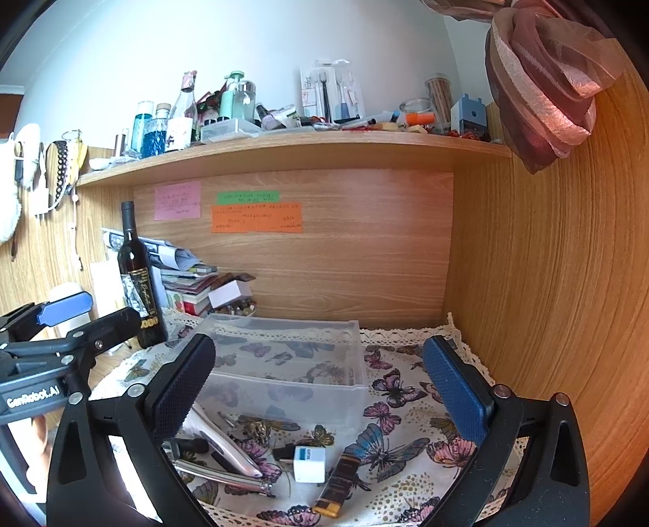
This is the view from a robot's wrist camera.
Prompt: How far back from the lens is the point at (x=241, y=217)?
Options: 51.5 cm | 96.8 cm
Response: 51.5 cm

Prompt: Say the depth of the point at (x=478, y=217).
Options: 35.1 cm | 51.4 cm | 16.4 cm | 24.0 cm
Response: 35.1 cm

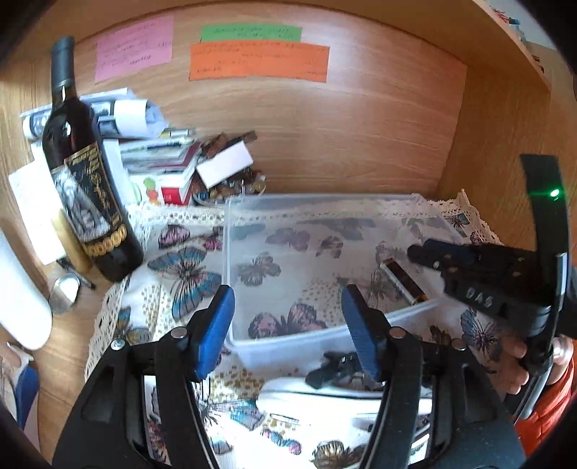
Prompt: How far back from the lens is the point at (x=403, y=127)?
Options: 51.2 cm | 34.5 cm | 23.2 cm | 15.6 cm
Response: 34.5 cm

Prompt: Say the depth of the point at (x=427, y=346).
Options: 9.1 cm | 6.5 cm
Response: 6.5 cm

